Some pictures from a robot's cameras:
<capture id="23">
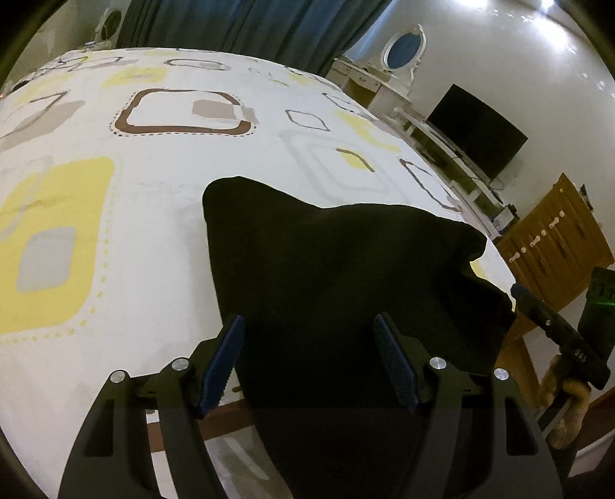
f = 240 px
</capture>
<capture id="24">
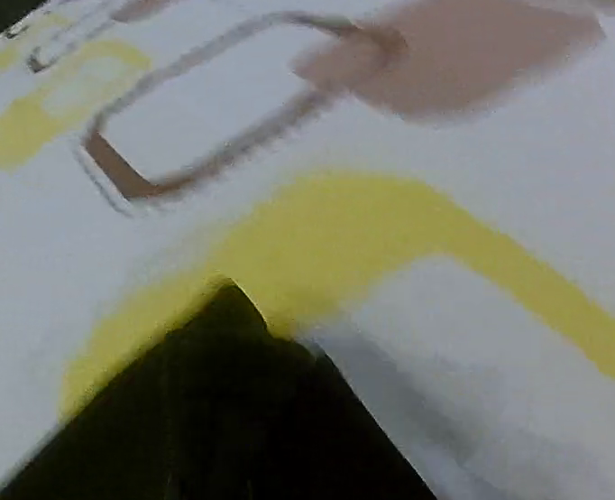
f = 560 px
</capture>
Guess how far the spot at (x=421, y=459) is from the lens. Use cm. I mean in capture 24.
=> Estimated at 18 centimetres.
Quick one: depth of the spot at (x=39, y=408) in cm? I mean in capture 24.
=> 26 centimetres from the camera.
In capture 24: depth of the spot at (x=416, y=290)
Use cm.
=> About 24 centimetres.
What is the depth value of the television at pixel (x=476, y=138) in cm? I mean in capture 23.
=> About 136 centimetres from the camera.
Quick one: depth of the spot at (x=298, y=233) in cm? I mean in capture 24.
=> I'd estimate 29 centimetres.
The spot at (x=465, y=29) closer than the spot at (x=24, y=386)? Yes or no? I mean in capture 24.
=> No
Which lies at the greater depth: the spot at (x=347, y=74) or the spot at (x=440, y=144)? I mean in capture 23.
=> The spot at (x=347, y=74), I'd say.
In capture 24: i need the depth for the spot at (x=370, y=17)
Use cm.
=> The camera is 45 centimetres from the spot at (x=370, y=17).
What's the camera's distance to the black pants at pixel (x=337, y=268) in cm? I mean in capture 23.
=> 16 centimetres from the camera.
